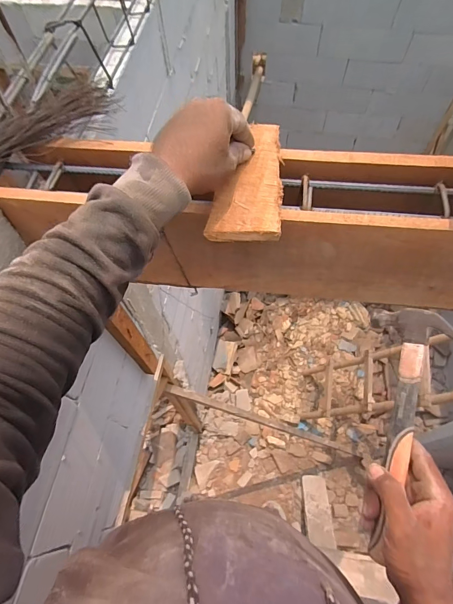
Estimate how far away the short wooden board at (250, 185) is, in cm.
43.5
